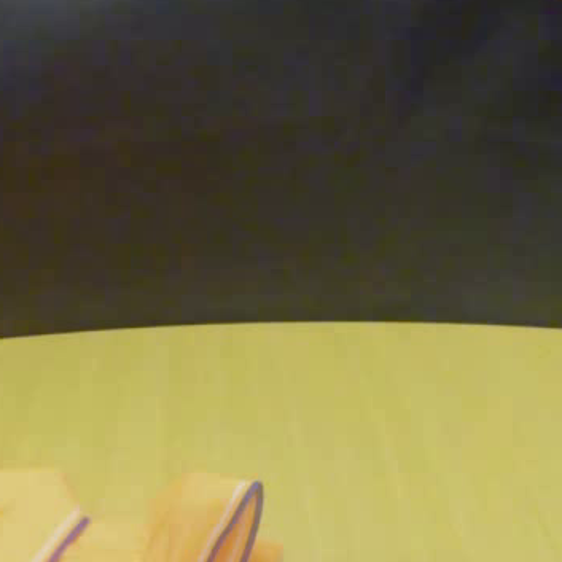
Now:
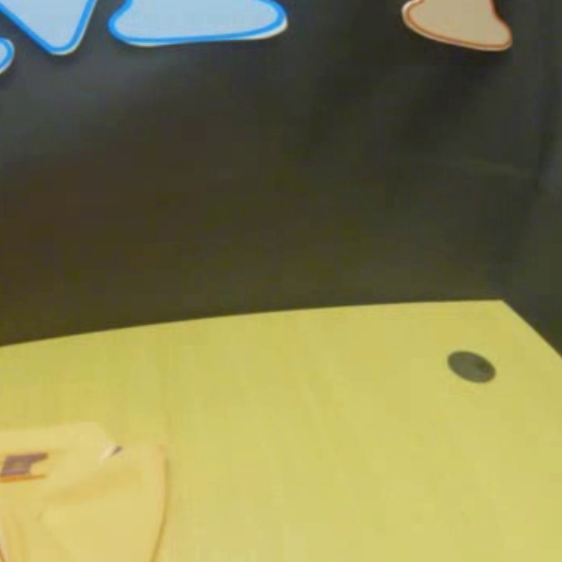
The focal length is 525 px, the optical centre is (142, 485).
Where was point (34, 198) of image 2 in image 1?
[11, 140]
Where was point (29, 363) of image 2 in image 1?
[1, 367]
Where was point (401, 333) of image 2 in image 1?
[508, 367]
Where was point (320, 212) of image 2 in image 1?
[418, 186]
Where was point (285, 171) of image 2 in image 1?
[372, 120]
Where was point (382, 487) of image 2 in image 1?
out of view
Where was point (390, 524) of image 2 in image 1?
out of view
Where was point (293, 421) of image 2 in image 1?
[358, 489]
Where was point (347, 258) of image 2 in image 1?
[447, 256]
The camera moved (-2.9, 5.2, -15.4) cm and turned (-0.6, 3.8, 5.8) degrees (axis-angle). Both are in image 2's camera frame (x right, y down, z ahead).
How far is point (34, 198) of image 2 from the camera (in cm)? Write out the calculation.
Match in image 1: (11, 140)
Lens distortion: too large to triangulate
Estimated depth: about 41.2 cm
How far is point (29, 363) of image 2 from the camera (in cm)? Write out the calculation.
Match in image 1: (1, 367)
Lens distortion: too large to triangulate
Estimated depth: about 55.3 cm
